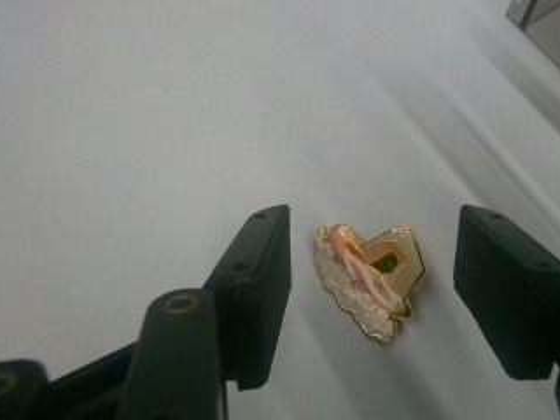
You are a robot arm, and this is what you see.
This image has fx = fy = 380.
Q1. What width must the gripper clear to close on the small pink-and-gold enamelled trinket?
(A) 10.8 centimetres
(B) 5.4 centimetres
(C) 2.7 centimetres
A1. (C) 2.7 centimetres

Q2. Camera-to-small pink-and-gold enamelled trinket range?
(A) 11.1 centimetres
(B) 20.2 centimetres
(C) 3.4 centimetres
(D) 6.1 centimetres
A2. (A) 11.1 centimetres

